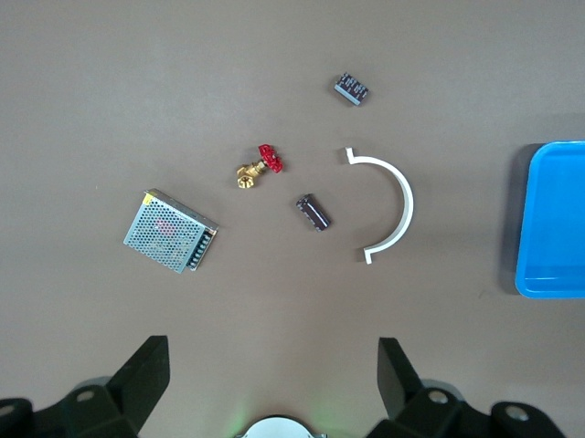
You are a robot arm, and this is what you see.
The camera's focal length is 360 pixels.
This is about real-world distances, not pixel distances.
Operator: What is the direct line distance between point <464, 325> and point <541, 260>?
Robot: 17.5 cm
Operator: Say which is more distant from the camera: point <91, 96> or point <164, 400>.
Robot: point <164, 400>
Operator: Quick one: depth of point <541, 260>?
Robot: 61.6 cm
Operator: Is the gap between the camera and point <371, 277> smaller than 130 cm?
Robot: yes
Operator: Which is the far one, point <160, 103> or point <256, 396>?
Robot: point <256, 396>
Operator: From point <371, 277>, how far is point <160, 103>?
Robot: 46.4 cm
